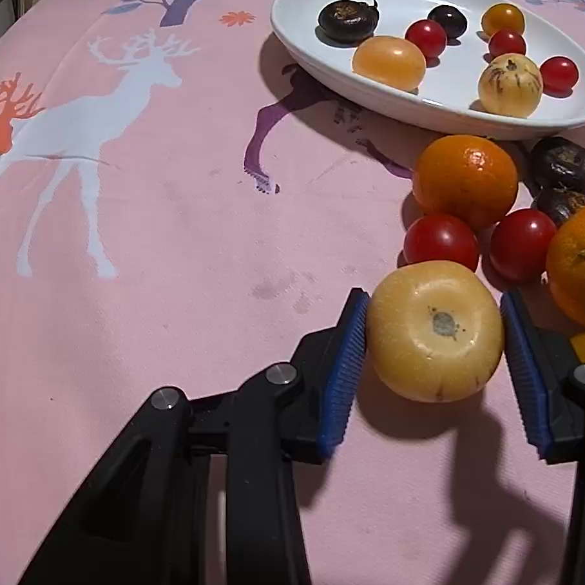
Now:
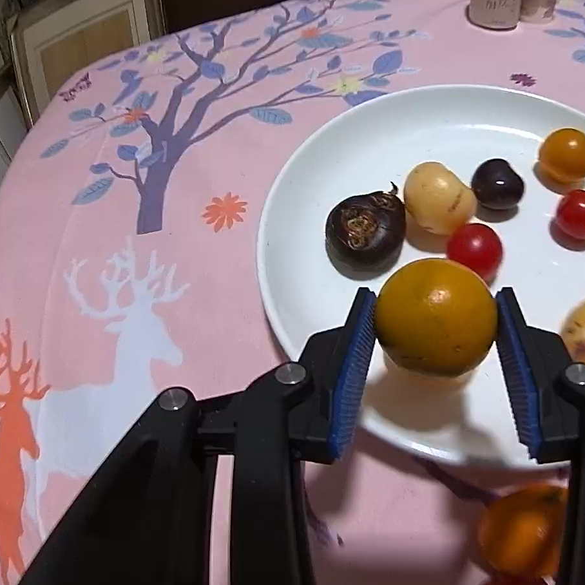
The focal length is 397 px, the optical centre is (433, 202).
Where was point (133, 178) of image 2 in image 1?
[160, 3]
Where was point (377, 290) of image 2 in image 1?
[348, 54]
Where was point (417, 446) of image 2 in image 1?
[368, 80]
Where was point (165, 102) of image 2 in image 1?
out of view
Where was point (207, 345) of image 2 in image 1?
[206, 74]
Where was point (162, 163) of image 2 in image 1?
out of view
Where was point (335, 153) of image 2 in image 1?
out of view
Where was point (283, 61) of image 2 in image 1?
out of view
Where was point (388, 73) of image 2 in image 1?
out of view
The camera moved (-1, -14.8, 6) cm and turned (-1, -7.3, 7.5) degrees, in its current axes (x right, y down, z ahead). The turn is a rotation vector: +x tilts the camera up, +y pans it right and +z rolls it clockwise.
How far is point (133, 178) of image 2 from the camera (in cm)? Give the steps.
Match in image 1: (160, 3)
Lens distortion: too large to triangulate
Depth ≈ 25.8 cm
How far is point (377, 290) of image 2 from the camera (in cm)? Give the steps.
Match in image 1: (348, 54)
Lens distortion: too large to triangulate
Depth ≈ 20.5 cm
